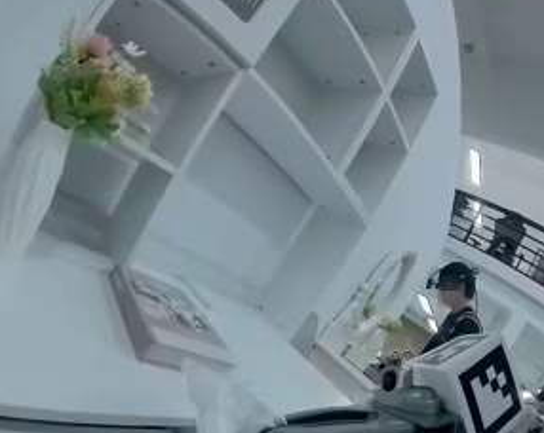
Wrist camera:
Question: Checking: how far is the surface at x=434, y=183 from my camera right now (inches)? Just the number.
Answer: 80.3

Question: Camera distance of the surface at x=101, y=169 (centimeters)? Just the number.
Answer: 68.1

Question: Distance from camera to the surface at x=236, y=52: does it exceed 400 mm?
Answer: Yep

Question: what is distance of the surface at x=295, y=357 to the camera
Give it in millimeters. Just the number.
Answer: 862

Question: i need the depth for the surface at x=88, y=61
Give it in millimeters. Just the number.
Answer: 324

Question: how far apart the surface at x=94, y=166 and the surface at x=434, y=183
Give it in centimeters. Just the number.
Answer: 207.4

